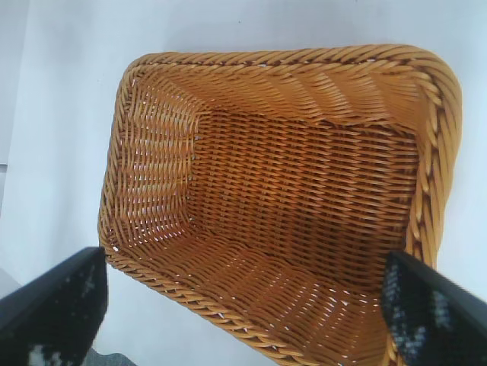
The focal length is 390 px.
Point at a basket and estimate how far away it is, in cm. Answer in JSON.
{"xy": [289, 57], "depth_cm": 24.7}
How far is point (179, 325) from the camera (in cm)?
39.8
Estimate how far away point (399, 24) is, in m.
0.29
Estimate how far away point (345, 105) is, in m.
0.28
